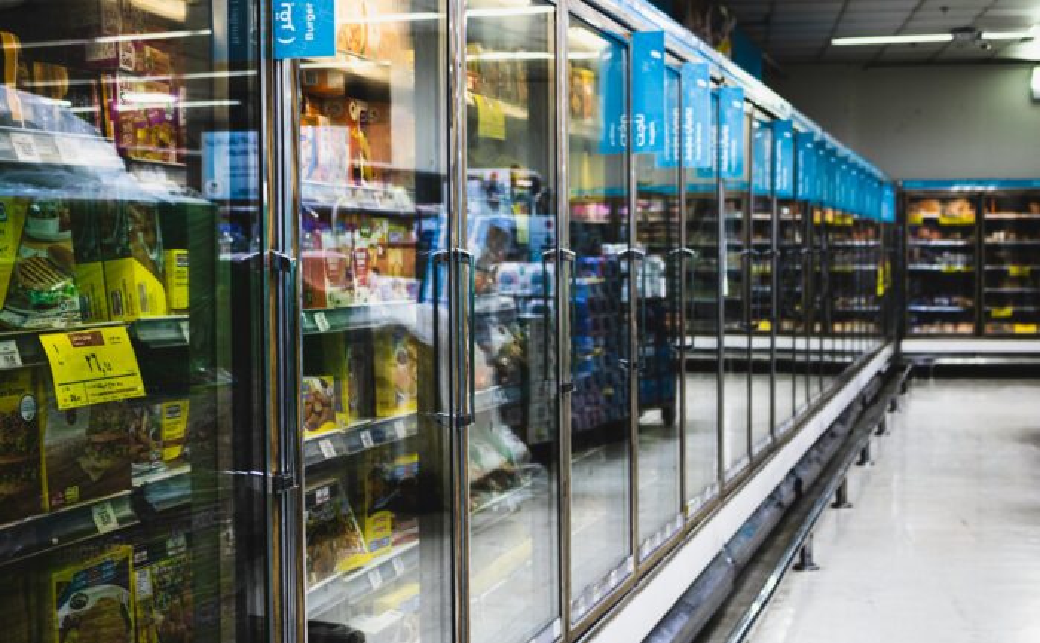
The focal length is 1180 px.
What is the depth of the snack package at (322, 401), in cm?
257.8
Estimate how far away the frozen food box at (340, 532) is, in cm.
269.7
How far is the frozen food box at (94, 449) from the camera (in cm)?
192.8
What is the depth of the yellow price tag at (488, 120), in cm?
341.4
